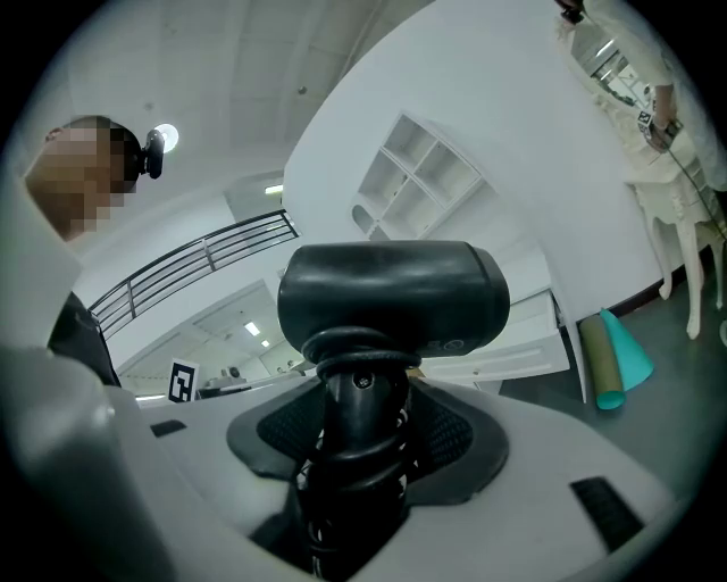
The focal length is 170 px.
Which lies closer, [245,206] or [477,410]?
[477,410]

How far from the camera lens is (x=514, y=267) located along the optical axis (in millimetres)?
814

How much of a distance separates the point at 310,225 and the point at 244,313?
2.25 meters

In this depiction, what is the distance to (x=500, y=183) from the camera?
79.8cm

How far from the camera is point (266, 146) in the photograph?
128.57 inches

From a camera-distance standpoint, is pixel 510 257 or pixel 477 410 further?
pixel 510 257

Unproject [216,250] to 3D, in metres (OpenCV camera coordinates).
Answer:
(-2.552, -0.692, 2.351)

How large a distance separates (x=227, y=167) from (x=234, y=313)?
3380 millimetres

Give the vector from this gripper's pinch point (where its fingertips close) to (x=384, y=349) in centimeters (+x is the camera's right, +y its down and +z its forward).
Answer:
(1.8, -2.1, -1.5)

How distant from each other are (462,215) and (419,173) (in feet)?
1.37

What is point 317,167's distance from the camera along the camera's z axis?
1.92m

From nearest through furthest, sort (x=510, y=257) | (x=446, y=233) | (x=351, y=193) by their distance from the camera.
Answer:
(x=510, y=257)
(x=446, y=233)
(x=351, y=193)

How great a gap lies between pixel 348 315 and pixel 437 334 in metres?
0.05

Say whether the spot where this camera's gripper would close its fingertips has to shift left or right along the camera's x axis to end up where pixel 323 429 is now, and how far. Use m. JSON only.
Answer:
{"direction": "left", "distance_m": 0.021}

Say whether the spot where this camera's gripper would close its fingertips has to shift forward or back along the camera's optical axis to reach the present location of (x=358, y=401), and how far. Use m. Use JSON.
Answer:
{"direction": "back", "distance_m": 0.020}

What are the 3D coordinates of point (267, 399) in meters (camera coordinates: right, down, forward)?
(-0.047, 0.052, 0.067)

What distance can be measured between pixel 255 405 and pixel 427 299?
0.10m

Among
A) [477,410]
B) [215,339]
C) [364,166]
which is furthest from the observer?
[215,339]

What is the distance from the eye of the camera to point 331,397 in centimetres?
9.3

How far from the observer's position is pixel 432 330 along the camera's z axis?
0.10 metres

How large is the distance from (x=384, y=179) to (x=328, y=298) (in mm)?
1616

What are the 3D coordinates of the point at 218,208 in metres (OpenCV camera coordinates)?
(-3.139, -1.764, 2.791)

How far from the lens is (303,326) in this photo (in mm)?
95

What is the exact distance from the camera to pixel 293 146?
141.41 inches

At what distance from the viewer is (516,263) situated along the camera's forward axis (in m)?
0.83

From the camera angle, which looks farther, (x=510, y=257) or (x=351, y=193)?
(x=351, y=193)

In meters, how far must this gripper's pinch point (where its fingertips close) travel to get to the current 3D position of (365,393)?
0.02
